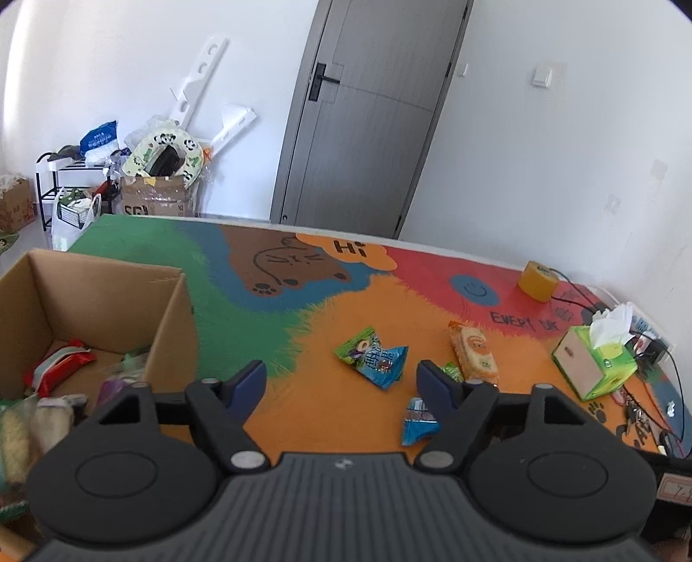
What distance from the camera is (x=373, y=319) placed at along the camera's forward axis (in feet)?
1.235

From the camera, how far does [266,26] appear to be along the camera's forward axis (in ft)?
4.100

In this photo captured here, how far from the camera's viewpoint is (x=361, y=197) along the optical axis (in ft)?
6.461

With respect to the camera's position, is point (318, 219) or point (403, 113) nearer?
point (403, 113)

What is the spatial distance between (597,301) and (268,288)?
32.00 inches

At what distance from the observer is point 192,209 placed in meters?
1.601

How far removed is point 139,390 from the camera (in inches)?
3.21

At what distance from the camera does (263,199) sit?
1.851 m

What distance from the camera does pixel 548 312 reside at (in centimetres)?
51.8

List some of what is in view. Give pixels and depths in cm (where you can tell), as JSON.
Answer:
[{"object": "green tissue box", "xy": [595, 363], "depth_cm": 31.6}, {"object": "cracker pack", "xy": [474, 350], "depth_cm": 33.2}, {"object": "green-and-blue packet", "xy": [374, 359], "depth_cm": 29.5}, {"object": "yellow tape roll", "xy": [539, 281], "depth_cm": 53.5}, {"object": "cardboard box", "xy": [169, 303]}, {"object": "blue packet", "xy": [418, 424], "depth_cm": 24.5}]

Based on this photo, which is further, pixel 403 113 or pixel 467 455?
pixel 403 113

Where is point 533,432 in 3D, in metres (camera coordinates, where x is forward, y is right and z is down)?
(0.063, 0.046, 0.035)

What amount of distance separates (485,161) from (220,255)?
1329mm

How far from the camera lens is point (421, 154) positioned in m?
1.857

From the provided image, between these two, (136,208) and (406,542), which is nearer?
(406,542)

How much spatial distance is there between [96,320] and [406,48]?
1949mm

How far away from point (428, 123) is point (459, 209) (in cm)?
66.2

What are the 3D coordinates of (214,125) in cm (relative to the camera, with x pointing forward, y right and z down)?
(152.0, -71.1, -90.8)
